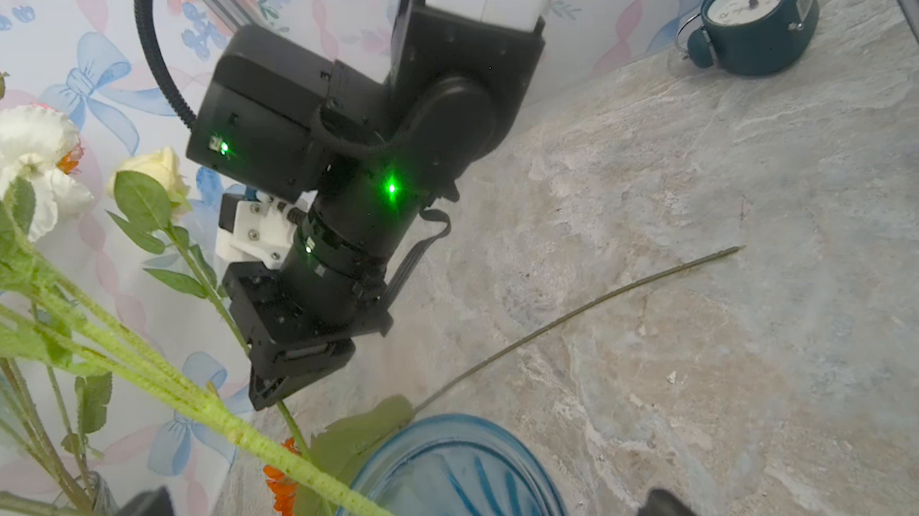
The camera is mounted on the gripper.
range to the blue vase at x=441, y=423 from gripper tips ... 9.0 cm
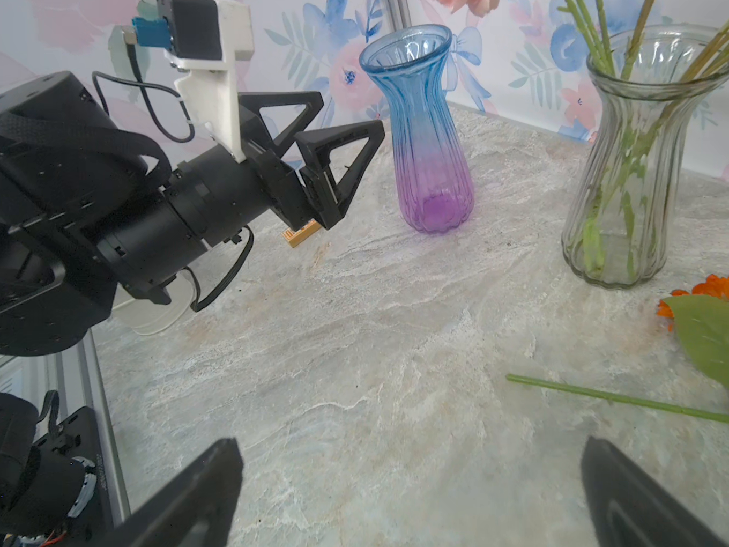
range to the green stem from gripper tips ... 30.8 cm
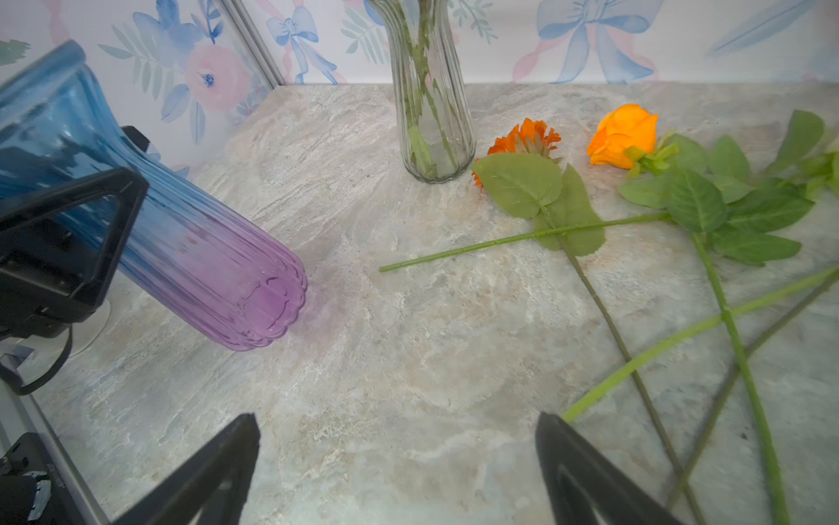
range to the ragged orange bloom at x=528, y=137 from gripper tips ... 32.9 cm
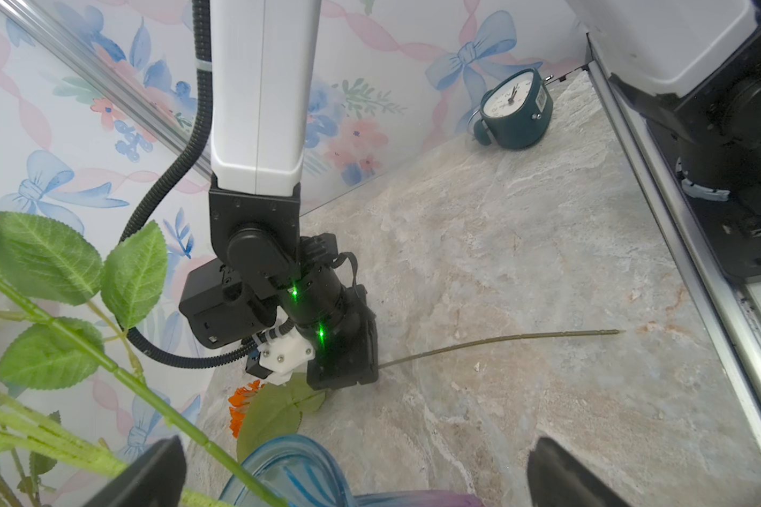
range to the blue vase at x=273, y=471 from gripper tips ... 12.4 cm
